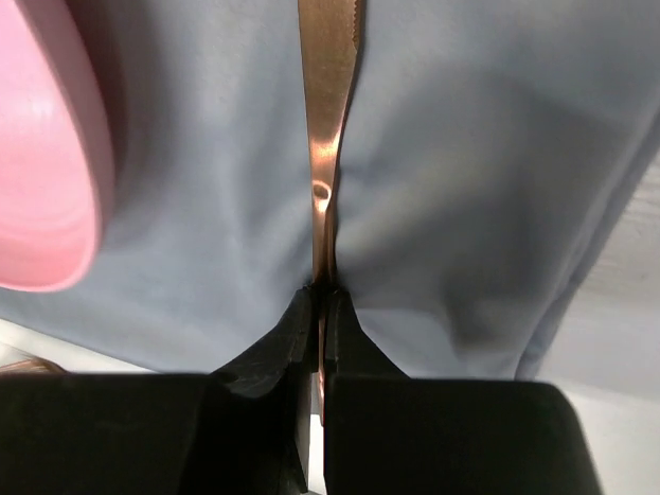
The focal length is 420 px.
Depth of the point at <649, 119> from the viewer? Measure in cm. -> 8.0 cm.
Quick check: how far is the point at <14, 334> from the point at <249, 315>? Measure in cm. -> 24.3 cm.
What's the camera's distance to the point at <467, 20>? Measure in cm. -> 7.9 cm.
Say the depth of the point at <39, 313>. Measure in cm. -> 24.8 cm.
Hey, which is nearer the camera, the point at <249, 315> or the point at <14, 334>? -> The point at <249, 315>.
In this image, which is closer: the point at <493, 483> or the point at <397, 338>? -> The point at <493, 483>.
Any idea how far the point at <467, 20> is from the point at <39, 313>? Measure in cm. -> 27.4 cm.
